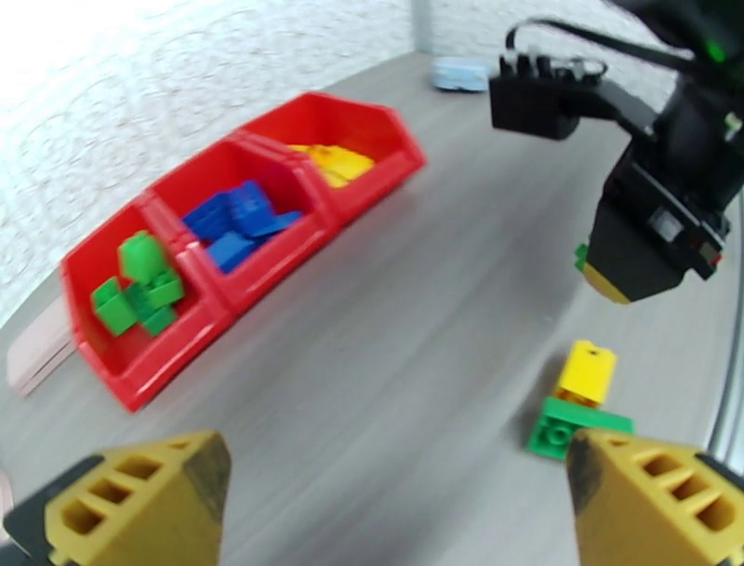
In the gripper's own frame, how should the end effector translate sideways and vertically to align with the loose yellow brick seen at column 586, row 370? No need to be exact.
To center the loose yellow brick seen at column 586, row 370 on the tool axis, the gripper moves 5in right and 3in down.
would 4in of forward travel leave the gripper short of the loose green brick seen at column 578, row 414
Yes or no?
no
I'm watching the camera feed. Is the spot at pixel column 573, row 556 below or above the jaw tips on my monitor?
The spot at pixel column 573, row 556 appears below the jaw tips in the photo.
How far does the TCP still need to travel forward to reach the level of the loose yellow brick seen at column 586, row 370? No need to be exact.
About 4in.
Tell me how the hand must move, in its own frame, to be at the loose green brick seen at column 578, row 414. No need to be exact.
The fingertips will meet the loose green brick seen at column 578, row 414 after a gripper-frame move of 4in right, 3in down and 3in forward.
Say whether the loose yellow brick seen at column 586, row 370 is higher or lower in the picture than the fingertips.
The loose yellow brick seen at column 586, row 370 is higher in the picture.
